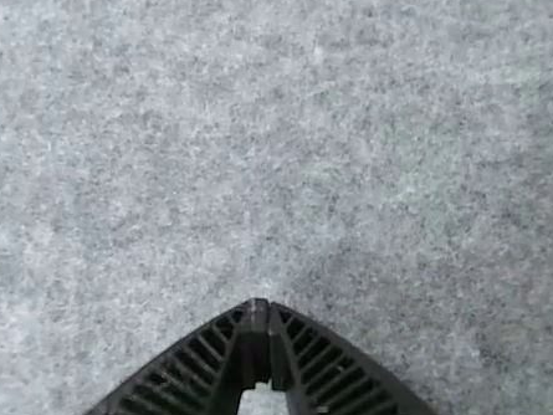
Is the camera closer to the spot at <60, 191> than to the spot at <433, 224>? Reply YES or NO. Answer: NO
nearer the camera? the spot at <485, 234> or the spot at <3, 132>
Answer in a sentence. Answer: The closer one is the spot at <485, 234>.
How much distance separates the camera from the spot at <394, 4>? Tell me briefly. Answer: 0.135m, roughly.
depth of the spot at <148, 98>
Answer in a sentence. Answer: I'd say 0.146m.
